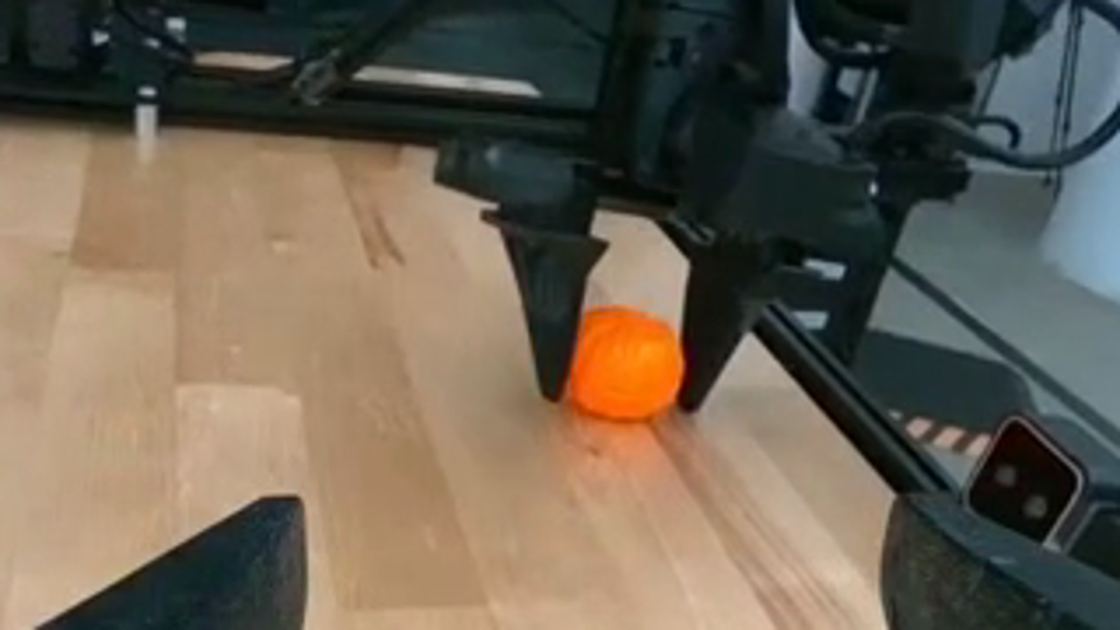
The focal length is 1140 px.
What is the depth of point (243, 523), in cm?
10.0
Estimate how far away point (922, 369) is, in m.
2.801
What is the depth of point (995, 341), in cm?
299.9
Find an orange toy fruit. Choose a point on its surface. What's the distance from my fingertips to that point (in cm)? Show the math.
Where the fingertips would meet: at (587, 556), depth ~ 11.0 cm
Orange toy fruit: at (624, 383), depth ~ 46.0 cm
Forward = object depth - fingertip depth = 46.0 - 11.0 = 35.0 cm
Right of the fingertips ~ 4.7 cm
Down from the fingertips ~ -0.9 cm
Distance = sqrt(forward**2 + right**2 + down**2) = sqrt(35.0**2 + 4.7**2 + (-0.9)**2) = 35.3 cm
